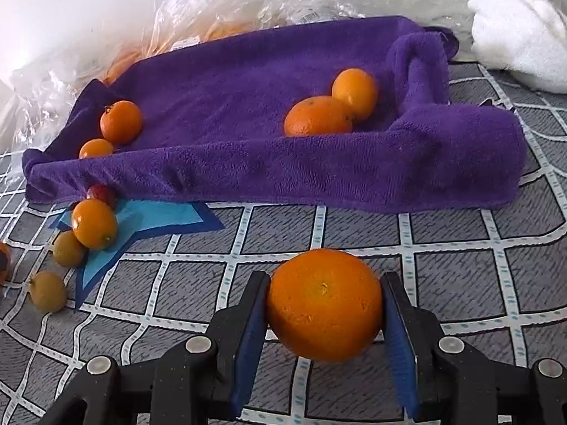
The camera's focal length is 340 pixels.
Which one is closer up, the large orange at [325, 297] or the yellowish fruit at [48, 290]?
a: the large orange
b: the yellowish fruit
a: the large orange
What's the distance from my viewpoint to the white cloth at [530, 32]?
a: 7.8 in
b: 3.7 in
a: 7.8 in
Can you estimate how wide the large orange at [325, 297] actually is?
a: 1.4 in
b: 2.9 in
a: 1.4 in
